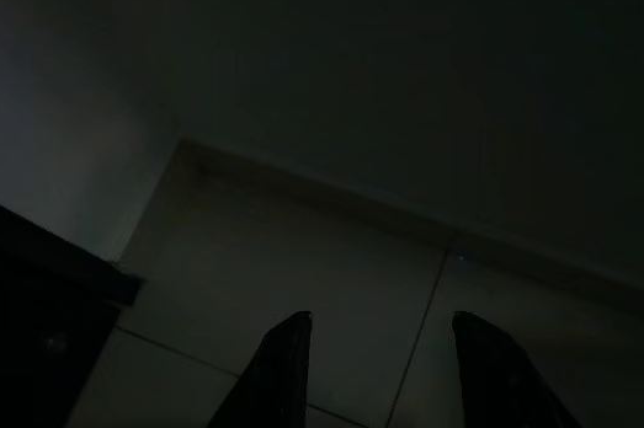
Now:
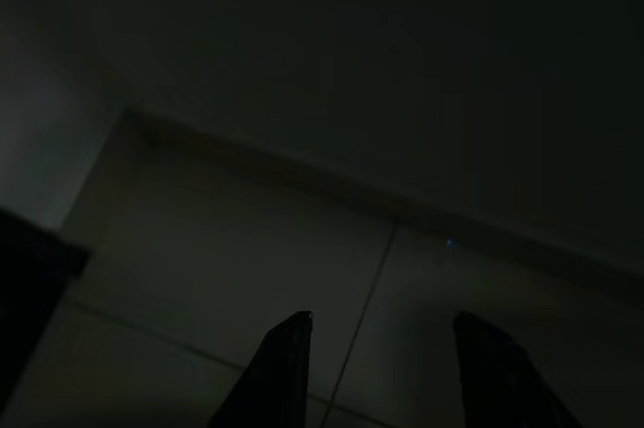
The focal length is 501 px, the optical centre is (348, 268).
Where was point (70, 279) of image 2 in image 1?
[123, 308]
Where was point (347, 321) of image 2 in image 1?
[399, 352]
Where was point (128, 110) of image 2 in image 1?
[182, 142]
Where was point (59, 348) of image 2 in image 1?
[113, 376]
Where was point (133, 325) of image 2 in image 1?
[185, 354]
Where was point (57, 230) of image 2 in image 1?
[116, 261]
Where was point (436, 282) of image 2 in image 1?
[487, 313]
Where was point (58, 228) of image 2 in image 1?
[117, 259]
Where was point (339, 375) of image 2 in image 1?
[392, 406]
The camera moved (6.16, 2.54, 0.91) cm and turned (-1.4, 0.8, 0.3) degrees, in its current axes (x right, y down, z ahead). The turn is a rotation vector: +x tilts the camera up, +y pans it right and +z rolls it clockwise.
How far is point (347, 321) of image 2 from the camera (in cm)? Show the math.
Same point in image 1: (399, 352)
Lens distortion: small
Without the rotation = (399, 352) rotated by (1.4, -0.8, -0.3) degrees = (392, 339)
Parallax in x = 392 - 347 = 45 px
Pixels from centre = 392 - 348 = 44 px
Depth = (focal length * move right - pixels from centre * move ahead) / parallax = (501 * 6.16 - 44 * 0.91) / 45 = (3086.16 - 40.04) / 45 = 3046.12 / 45 = 67.7 cm
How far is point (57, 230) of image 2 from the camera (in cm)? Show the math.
Same point in image 1: (116, 261)
Lens distortion: small
Without the rotation = (116, 261) rotated by (1.4, -0.8, -0.3) degrees = (107, 250)
Parallax in x = 107 - 57 = 50 px
Pixels from centre = 107 - 348 = -241 px
Depth = (focal length * move right - pixels from centre * move ahead) / parallax = (501 * 6.16 - (-241) * 0.91) / 50 = (3086.16 - (-219.31)) / 50 = 3305.47 / 50 = 66.1 cm
